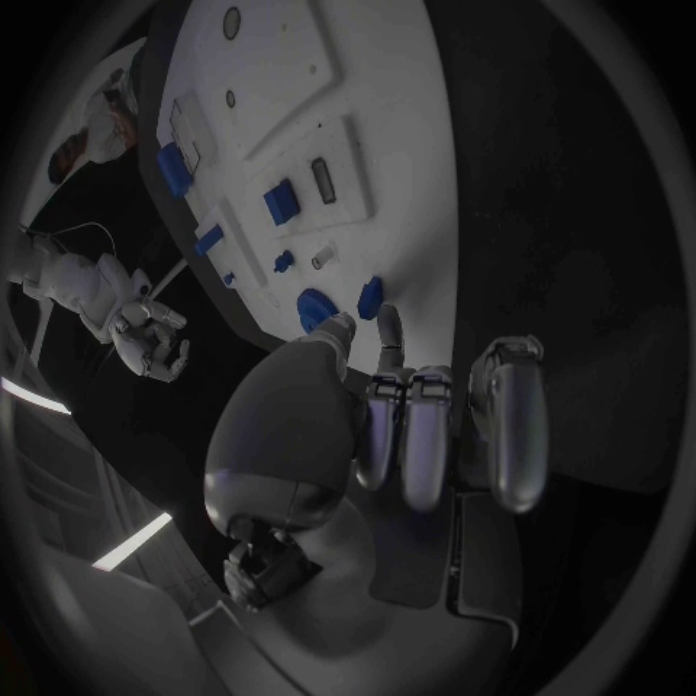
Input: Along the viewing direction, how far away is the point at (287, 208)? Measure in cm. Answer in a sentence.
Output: The range from the camera to the point at (287, 208) is 12.5 centimetres.
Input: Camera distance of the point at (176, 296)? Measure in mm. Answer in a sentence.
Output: Along the camera's viewing axis, the point at (176, 296) is 1020 millimetres out.
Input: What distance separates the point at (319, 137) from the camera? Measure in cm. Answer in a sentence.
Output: The point at (319, 137) sits 8.8 centimetres from the camera.
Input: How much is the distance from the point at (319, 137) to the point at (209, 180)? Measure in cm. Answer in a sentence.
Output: The 3D distance between the point at (319, 137) and the point at (209, 180) comes to 19.2 centimetres.
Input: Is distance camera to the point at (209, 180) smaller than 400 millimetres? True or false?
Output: true
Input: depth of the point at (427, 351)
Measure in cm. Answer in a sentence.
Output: The point at (427, 351) appears at a camera distance of 16.8 centimetres.
